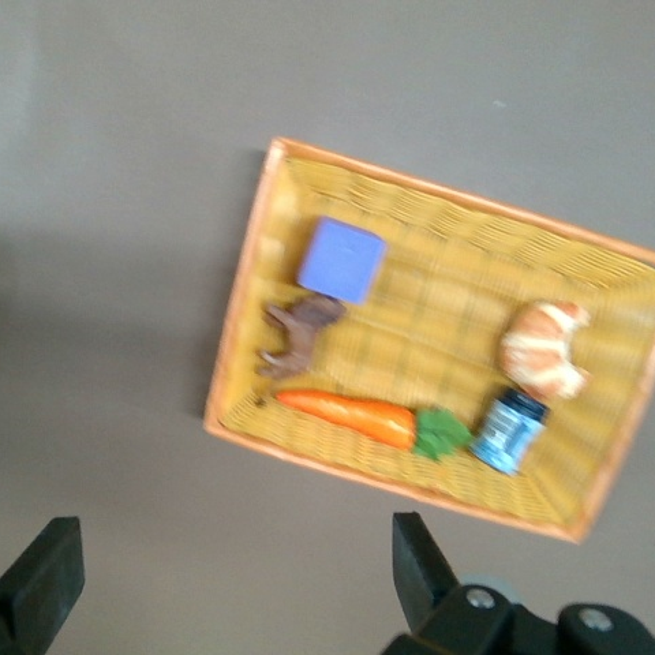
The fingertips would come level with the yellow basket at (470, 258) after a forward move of 373mm.
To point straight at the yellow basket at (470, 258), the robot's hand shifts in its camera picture up.
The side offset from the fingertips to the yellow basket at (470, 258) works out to 209mm to the right.
